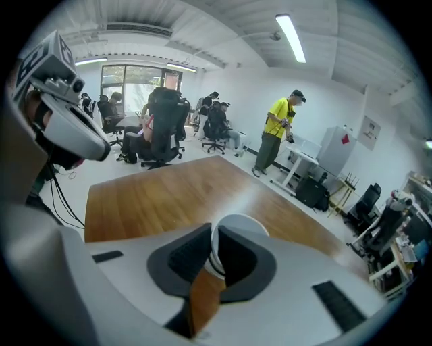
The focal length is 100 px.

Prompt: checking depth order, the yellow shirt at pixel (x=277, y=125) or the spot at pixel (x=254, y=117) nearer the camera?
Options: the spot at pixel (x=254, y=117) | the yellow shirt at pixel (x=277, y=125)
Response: the yellow shirt at pixel (x=277, y=125)

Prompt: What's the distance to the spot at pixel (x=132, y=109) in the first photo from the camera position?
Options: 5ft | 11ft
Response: 11ft

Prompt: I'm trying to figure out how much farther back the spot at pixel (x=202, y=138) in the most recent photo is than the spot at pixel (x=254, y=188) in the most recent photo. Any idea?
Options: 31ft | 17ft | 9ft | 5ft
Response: 9ft

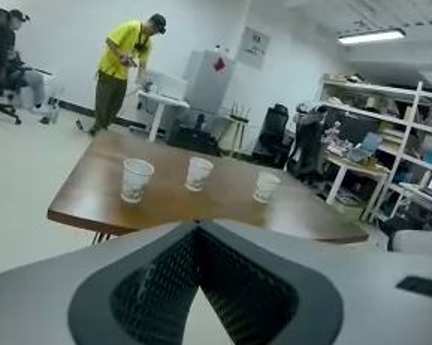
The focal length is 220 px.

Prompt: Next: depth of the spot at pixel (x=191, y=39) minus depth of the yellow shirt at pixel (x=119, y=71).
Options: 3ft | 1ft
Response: 3ft

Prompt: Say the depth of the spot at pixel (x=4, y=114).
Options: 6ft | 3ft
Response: 6ft

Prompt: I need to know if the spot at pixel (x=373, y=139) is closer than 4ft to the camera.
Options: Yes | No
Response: No

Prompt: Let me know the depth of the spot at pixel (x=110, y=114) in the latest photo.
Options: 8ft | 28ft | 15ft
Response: 8ft

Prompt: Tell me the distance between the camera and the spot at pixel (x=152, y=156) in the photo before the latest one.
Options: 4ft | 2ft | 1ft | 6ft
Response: 4ft

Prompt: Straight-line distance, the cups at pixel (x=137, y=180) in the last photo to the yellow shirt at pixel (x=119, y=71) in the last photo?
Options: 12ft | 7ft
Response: 7ft

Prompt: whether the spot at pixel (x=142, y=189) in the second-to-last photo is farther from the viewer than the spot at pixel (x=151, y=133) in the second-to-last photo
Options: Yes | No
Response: No

